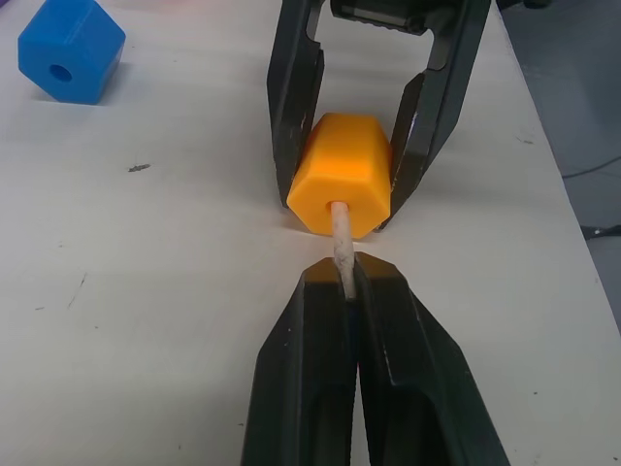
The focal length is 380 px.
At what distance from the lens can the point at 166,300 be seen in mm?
115

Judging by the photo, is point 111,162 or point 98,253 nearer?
point 98,253

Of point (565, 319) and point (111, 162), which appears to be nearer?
point (565, 319)

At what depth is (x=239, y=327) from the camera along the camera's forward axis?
0.112 meters

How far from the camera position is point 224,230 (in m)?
0.129

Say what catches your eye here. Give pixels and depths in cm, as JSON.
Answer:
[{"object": "yellow block", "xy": [342, 174], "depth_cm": 10.7}]

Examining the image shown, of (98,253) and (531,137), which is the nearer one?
(98,253)

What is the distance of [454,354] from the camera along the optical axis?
0.214 feet

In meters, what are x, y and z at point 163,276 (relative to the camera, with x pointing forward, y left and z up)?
(0.119, 0.046, -0.014)

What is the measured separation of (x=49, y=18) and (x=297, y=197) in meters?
0.121

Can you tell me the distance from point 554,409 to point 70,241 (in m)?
0.156

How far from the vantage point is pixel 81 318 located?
0.111 meters

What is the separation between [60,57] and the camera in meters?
0.143

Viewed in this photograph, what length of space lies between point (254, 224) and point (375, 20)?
0.078 m

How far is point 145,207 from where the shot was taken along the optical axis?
13.3 centimetres

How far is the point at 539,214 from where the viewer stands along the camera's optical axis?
141mm

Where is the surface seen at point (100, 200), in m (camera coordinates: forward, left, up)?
(0.134, 0.074, 0.011)

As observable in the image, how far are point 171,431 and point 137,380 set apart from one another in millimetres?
17
